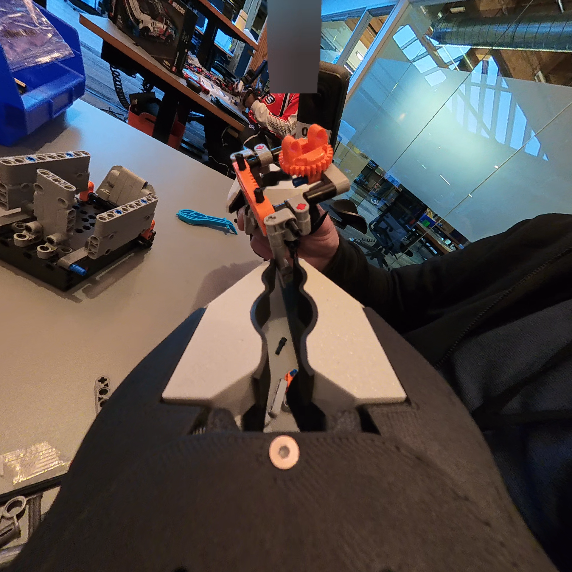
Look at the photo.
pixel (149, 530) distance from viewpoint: 40 millimeters.
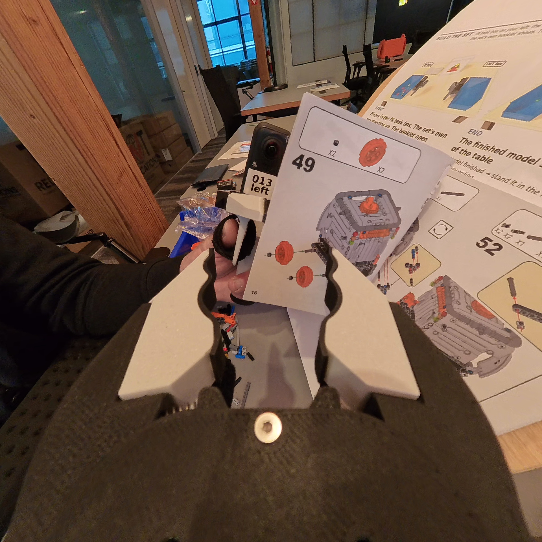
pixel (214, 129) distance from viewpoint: 4846 millimeters.
